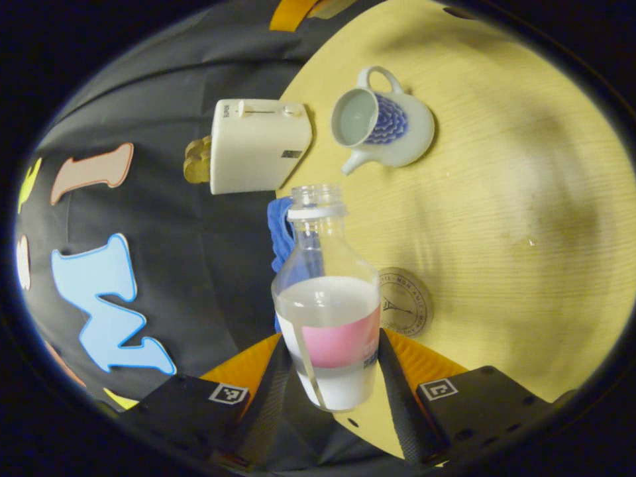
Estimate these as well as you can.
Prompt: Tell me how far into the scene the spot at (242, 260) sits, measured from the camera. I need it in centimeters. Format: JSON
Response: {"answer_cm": 45.6}

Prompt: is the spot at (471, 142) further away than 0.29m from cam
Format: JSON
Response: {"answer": false}

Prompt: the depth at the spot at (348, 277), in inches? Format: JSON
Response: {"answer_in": 3.8}

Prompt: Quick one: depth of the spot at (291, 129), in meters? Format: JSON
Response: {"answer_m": 0.311}

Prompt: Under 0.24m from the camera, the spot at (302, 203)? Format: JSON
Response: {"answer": true}

